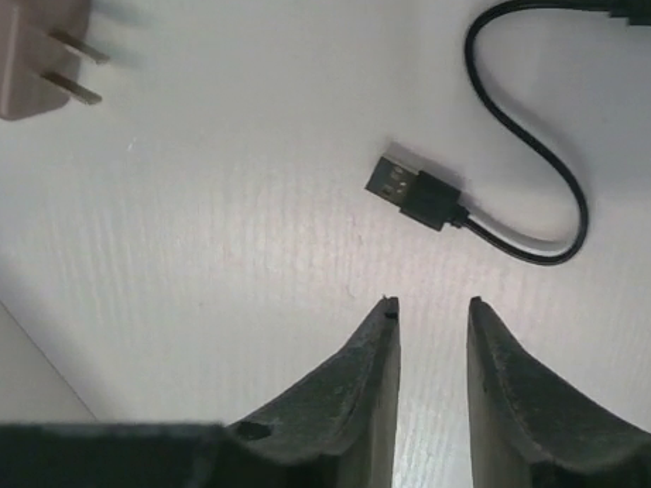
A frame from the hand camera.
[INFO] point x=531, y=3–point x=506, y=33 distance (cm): 1.0
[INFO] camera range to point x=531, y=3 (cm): 14.7
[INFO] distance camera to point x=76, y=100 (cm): 20.8
